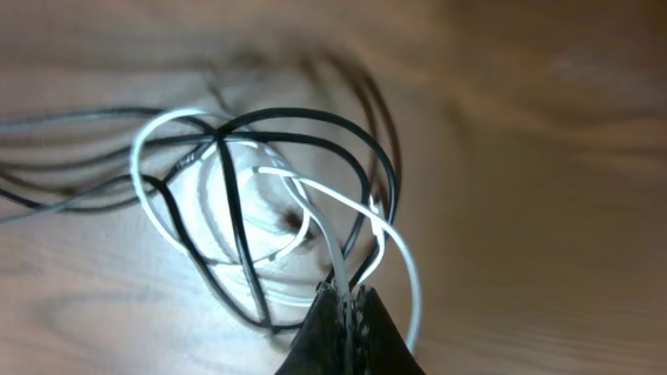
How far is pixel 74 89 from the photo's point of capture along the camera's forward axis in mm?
211

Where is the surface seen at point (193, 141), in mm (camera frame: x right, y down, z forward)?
(-81, -27, 223)

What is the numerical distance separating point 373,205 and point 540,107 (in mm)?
111

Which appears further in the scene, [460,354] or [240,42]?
[460,354]

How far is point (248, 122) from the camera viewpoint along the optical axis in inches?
8.59

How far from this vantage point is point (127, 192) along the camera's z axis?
23.7 centimetres

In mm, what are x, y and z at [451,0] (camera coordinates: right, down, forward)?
(60, -95, 191)

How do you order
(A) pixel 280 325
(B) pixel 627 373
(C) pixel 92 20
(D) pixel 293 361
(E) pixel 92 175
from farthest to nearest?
(B) pixel 627 373
(A) pixel 280 325
(E) pixel 92 175
(C) pixel 92 20
(D) pixel 293 361

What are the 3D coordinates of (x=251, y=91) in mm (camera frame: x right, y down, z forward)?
(-45, -53, 211)

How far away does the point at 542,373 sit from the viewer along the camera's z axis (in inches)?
11.89

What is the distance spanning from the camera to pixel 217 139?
0.223 m

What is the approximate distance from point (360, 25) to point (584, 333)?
277 mm

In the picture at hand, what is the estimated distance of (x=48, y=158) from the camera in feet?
0.747

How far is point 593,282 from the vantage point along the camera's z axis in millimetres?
264

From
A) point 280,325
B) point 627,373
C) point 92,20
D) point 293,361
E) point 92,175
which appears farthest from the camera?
point 627,373

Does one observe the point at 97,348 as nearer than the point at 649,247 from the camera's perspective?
No

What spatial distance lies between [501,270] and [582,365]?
12.4 cm

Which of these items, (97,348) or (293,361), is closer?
(293,361)

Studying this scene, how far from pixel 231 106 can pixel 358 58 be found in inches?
2.96

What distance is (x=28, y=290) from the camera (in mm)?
269

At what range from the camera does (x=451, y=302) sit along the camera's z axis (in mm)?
272

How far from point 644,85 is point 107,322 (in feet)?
1.246

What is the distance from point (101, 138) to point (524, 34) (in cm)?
24.2
